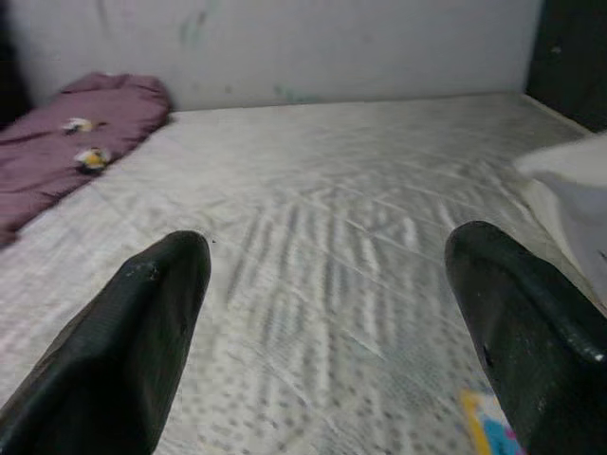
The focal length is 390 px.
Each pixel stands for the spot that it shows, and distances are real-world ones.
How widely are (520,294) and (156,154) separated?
111.2cm

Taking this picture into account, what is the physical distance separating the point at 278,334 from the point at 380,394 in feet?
0.467

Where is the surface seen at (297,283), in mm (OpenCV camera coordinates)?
(-14, 79, 554)

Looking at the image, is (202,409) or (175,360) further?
(202,409)

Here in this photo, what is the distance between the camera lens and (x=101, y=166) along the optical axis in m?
0.994

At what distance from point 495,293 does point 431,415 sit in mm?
349

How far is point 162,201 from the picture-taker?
2.681 feet

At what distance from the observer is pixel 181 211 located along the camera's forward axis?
2.521 ft

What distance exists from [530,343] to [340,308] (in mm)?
447

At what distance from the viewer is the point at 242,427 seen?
0.377 metres

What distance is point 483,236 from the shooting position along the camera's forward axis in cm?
9.0

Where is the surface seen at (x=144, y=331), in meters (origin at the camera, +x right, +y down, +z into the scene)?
(-0.027, 0.017, 0.065)

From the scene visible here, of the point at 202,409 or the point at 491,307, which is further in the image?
the point at 202,409

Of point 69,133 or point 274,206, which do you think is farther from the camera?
point 69,133

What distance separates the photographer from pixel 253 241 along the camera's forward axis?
659mm

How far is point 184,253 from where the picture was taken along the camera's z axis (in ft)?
0.285

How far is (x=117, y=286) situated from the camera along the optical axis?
0.227 ft

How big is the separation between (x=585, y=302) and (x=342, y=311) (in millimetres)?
446

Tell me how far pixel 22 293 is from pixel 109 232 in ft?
0.574

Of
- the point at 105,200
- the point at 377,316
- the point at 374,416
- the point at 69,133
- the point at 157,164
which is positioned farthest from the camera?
the point at 69,133

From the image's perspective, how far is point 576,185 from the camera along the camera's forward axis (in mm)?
549

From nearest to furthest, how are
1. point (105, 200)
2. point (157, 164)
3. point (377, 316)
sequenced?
point (377, 316) → point (105, 200) → point (157, 164)

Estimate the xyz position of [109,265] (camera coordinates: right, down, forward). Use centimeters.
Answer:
(-32.1, 6.1, 62.9)
